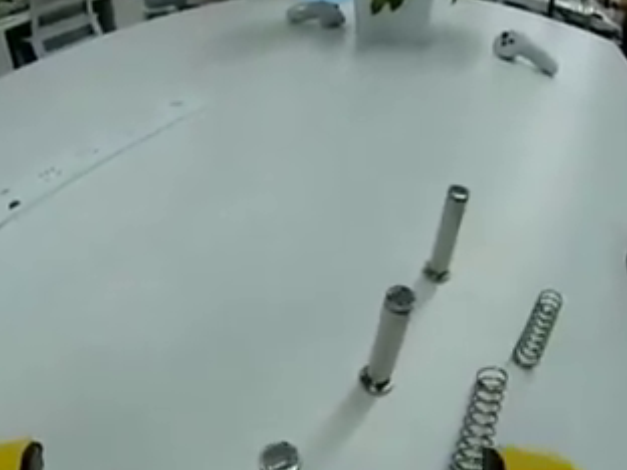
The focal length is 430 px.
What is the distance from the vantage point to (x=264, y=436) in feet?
0.542

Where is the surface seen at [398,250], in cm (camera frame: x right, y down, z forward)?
(5.3, 0.9, 26.1)

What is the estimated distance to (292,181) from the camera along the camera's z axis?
321 millimetres

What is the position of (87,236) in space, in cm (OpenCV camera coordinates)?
(-15.8, -0.1, 26.8)

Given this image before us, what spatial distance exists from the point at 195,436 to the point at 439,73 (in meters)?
0.562

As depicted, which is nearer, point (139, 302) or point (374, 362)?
point (374, 362)

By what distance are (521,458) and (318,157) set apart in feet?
0.953

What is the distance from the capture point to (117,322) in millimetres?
210

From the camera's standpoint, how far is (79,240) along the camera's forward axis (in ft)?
0.868

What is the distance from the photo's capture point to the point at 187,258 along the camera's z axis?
0.252m

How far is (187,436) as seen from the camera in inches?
6.40

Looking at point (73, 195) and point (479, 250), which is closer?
point (479, 250)

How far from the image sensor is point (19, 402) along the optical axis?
0.537 ft

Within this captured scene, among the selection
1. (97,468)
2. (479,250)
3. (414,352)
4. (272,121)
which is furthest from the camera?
(272,121)

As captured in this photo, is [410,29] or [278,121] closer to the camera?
[278,121]

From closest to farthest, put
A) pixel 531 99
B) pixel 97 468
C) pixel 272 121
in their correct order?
1. pixel 97 468
2. pixel 272 121
3. pixel 531 99

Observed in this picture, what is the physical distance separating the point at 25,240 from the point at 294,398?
0.763ft

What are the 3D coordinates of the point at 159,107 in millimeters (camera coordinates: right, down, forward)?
(-172, -148, 446)

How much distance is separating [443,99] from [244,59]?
0.299 m

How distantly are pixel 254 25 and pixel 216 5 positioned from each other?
40.2 cm

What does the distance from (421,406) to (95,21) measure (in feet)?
10.297

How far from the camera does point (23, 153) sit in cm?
37.5

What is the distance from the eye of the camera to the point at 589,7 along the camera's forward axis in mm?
2292
